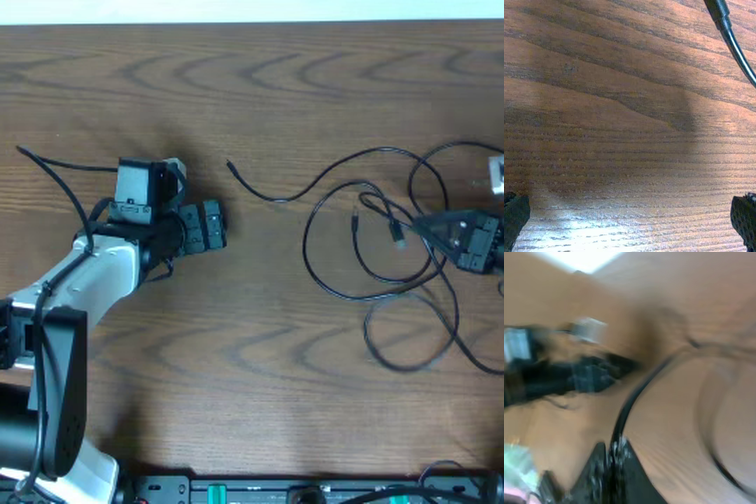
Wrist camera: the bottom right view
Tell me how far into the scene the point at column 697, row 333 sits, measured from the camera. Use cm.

36.1 cm.

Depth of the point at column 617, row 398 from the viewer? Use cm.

48.2 cm.

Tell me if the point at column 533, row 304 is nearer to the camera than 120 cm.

Yes.

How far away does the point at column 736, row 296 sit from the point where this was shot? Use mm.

325 mm.

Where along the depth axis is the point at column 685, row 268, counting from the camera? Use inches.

17.0 in.

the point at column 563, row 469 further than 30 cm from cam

Yes.

